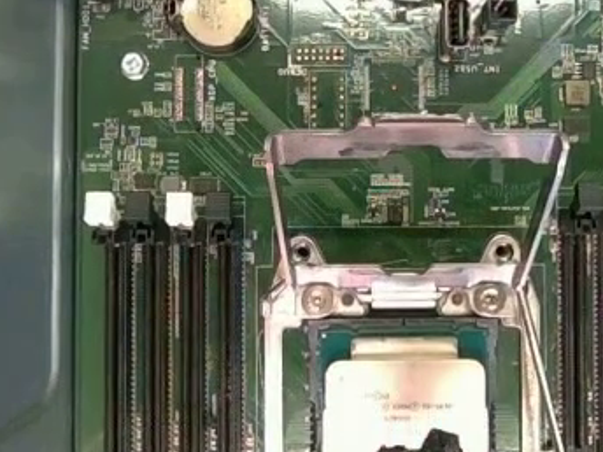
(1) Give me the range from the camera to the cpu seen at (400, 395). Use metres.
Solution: 0.185 m
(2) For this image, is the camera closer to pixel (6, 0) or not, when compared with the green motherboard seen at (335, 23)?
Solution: Yep
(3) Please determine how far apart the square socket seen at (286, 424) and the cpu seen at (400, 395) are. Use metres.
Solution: 0.033 m
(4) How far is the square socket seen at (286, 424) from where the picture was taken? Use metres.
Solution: 0.194 m
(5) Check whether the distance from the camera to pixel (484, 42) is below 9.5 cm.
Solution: Nope
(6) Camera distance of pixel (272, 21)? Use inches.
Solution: 7.7 in
